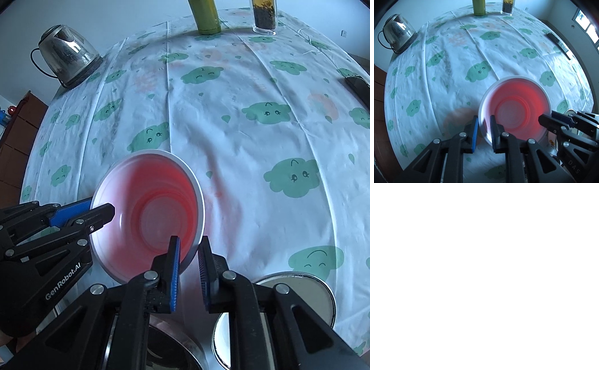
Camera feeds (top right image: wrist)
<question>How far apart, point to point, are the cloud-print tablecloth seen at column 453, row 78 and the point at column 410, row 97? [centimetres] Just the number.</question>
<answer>15.1</answer>
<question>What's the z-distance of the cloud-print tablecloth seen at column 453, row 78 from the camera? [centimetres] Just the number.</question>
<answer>19.1</answer>
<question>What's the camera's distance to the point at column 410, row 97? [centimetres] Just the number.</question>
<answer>18.6</answer>
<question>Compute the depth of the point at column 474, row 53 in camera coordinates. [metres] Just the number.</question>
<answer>0.208</answer>
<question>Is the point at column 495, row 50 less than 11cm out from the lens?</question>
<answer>Nope.</answer>
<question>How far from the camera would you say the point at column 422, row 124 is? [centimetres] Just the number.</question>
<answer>16.7</answer>
